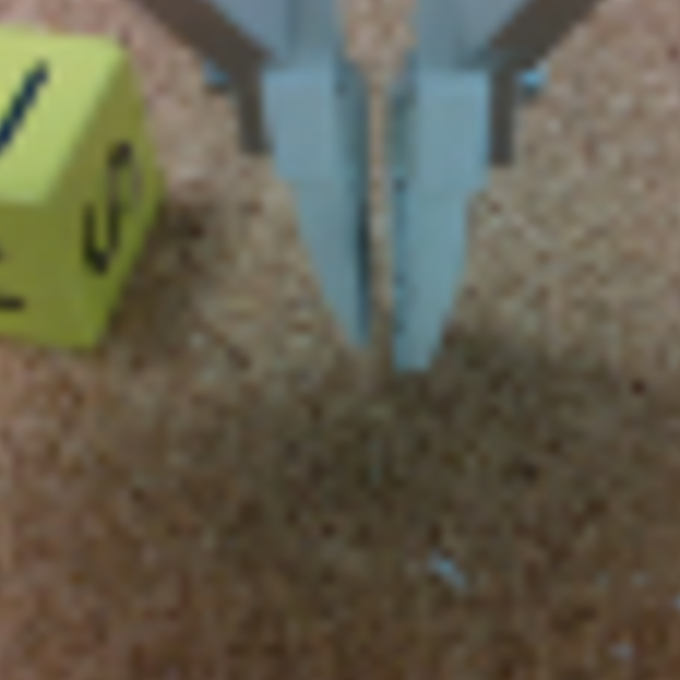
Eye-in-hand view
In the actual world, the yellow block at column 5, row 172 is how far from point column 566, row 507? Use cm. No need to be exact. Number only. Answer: 9
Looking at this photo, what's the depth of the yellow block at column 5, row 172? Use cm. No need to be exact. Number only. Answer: 18
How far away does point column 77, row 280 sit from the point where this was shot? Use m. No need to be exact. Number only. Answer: 0.19
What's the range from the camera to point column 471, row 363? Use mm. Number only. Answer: 193
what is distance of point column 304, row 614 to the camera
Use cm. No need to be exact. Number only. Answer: 17
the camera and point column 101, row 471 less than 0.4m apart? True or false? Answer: true
